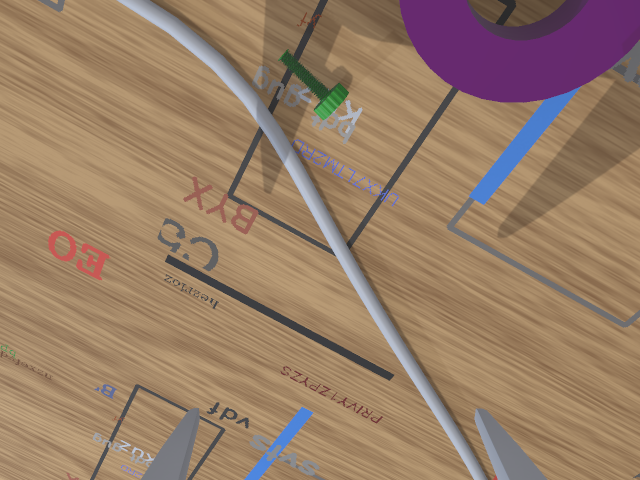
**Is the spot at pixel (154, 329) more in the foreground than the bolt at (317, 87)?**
no

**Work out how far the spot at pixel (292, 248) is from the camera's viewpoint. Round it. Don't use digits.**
nine inches

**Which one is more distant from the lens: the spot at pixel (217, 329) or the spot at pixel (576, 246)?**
the spot at pixel (217, 329)

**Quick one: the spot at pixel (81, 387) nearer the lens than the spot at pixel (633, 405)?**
no

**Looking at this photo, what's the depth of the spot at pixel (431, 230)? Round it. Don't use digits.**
eight inches

